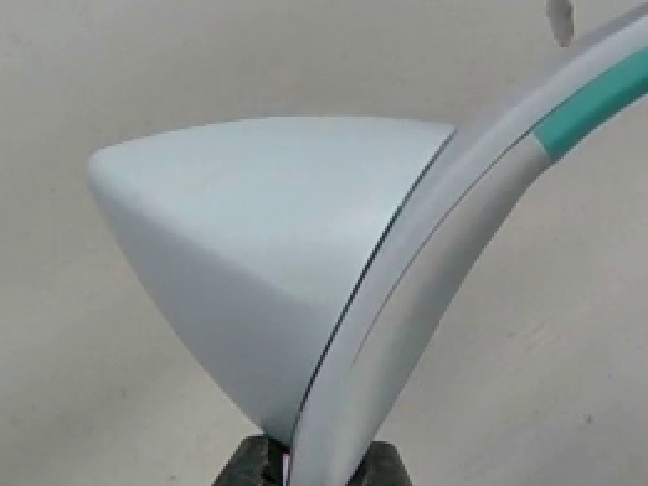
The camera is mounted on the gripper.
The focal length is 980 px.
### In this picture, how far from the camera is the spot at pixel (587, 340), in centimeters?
39.6

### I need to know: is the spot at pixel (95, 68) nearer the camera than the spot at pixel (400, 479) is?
Nope.

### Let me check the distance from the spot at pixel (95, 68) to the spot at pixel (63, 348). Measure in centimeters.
12.9

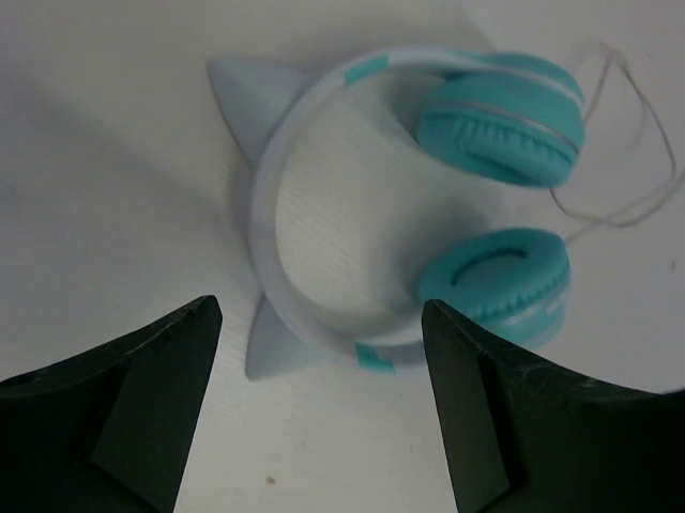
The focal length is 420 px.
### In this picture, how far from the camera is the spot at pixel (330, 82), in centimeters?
20.6

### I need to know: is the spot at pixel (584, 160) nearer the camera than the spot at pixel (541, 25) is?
Nope.

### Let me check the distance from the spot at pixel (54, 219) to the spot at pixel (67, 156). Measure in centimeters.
2.9

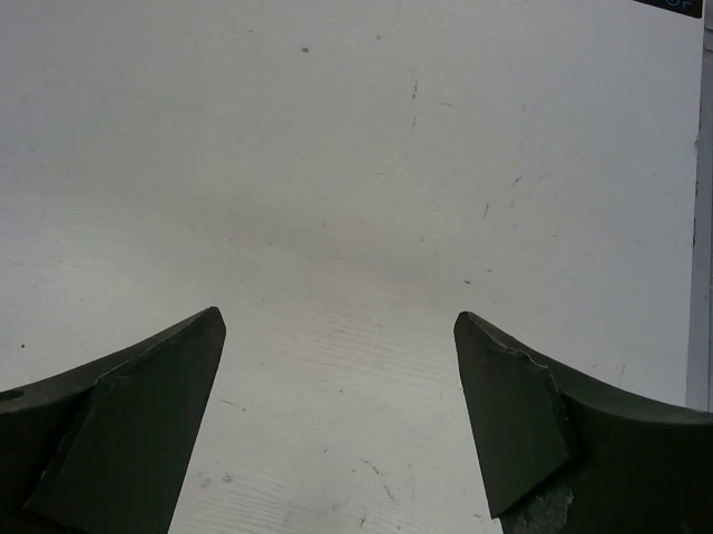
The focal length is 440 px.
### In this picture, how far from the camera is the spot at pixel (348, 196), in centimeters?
37.5

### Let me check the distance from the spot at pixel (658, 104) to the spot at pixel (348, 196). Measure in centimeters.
32.6

